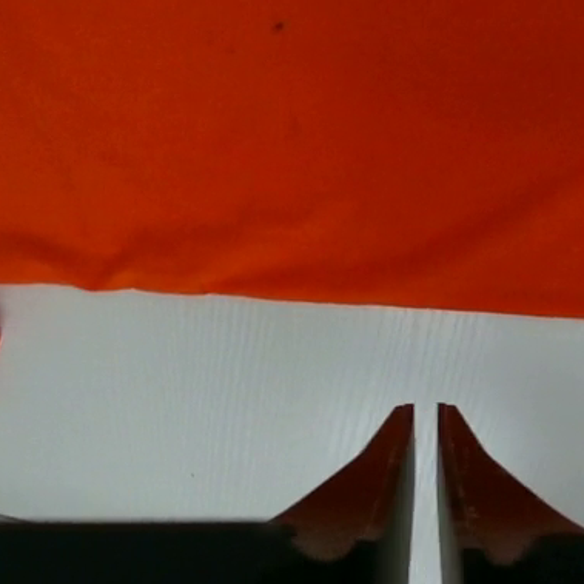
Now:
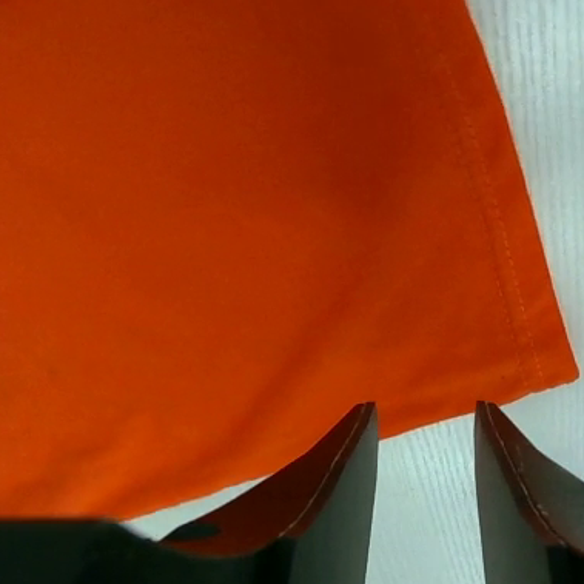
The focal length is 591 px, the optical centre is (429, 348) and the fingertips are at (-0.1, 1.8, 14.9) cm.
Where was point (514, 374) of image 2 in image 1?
out of view
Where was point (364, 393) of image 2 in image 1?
[545, 267]
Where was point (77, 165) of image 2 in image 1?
out of view
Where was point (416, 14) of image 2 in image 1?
out of view
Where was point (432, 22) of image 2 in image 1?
out of view
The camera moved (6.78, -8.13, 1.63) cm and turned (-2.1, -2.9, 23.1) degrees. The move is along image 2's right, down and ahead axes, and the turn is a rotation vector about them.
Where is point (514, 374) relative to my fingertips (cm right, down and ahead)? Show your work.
Match in image 1: out of view, so can't triangulate
Depth ≈ 22.6 cm
Right of the camera = (x - centre x) × depth / focal length = (514 - 429) × 22.6 / 591 = 3.3 cm
Down from the camera = (y - centre y) × depth / focal length = (374 - 348) × 22.6 / 591 = 1.0 cm
From the fingertips = (right, down, depth) - fingertips = (3.3, 1.0, 22.6) - (-0.1, 1.8, 14.9) = (3.4, -0.8, 7.7) cm
Between the fingers? no
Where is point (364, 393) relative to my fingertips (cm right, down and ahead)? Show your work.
Match in image 1: (545, 267)
Lens distortion: small
Without the rotation = (545, 267) rotated by (2.1, 2.9, -23.1) degrees = (530, 199)
Disparity in y = 199 - 393 = -194 px
Pixels from centre = 199 - 348 = -149 px
Depth = (focal length × move down - pixels from centre × move ahead) / disparity = (591 × (-8.13) - (-149) × 1.63) / (-194) = (-4804.83 - (-242.87)) / (-194) = -4561.96 / (-194) = 23.5 cm
Right of the camera = (x - centre x) × depth / focal length = (364 - 429) × 23.5 / 591 = -2.6 cm
Down from the camera = (y - centre y) × depth / focal length = (393 - 348) × 23.5 / 591 = 1.8 cm
From the fingertips = (right, down, depth) - fingertips = (-2.6, 1.8, 23.5) - (-0.1, 1.8, 14.9) = (-2.5, 0.0, 8.6) cm
Between the fingers? no
